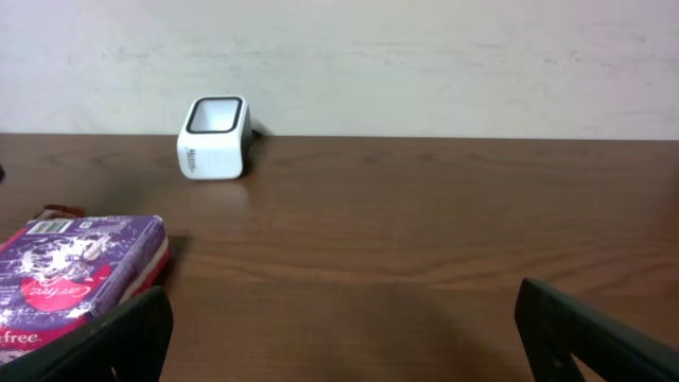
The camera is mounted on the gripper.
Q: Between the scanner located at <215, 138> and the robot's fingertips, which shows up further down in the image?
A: The robot's fingertips are further down in the image.
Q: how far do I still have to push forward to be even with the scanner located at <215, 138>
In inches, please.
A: 14.9 in along the approach axis.
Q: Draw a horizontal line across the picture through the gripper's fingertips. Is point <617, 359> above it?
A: No.
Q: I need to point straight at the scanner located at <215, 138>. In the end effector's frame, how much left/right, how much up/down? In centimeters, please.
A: It's 16.5 cm left and 5.9 cm down in the gripper's frame.
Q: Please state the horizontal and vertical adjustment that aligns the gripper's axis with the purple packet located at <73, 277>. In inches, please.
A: It's 7.7 in left and 3.7 in down.
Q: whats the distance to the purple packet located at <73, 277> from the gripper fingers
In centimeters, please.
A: 25.4 cm, roughly.
